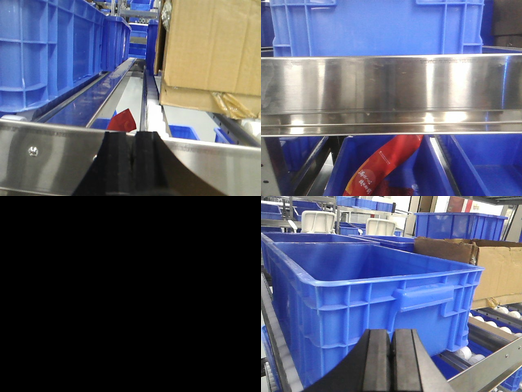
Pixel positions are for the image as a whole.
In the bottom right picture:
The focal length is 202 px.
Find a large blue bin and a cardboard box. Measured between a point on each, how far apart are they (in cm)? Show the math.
Large blue bin: at (371, 281), depth: about 23.4 cm
Cardboard box: at (489, 265), depth: about 57.0 cm
Offset across the image: about 30.9 cm
Depth offset = 57.0 - 23.4 = 33.6 cm
Total distance = sqrt(offset across the image^2 + depth offset^2) = sqrt(30.9^2 + 33.6^2) = 45.6 cm
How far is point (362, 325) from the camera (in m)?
0.25
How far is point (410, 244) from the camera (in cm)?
79.2
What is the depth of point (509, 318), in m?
0.61
